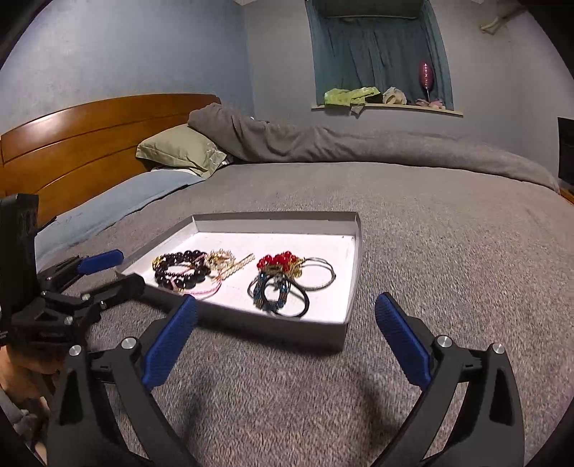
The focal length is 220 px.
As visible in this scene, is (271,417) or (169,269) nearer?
(271,417)

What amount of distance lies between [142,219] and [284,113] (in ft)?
7.015

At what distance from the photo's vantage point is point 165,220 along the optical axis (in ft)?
1.572

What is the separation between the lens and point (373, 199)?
422mm

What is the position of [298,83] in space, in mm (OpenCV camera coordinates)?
(153, -1613, 1944)

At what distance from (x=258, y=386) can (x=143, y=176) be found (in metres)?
0.916

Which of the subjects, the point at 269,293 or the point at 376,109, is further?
the point at 376,109

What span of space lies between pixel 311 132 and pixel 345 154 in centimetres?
20.8

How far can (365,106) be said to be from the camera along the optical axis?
1.844 m

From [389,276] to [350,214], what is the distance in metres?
0.106

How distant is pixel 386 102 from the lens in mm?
1817

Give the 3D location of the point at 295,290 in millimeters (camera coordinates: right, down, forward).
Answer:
(11, 54, 215)

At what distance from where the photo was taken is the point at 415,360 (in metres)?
0.062

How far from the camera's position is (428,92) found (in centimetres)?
181.9

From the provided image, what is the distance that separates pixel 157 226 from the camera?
1.465 feet

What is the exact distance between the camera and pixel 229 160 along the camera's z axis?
1.061m

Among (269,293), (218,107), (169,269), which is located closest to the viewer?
(269,293)
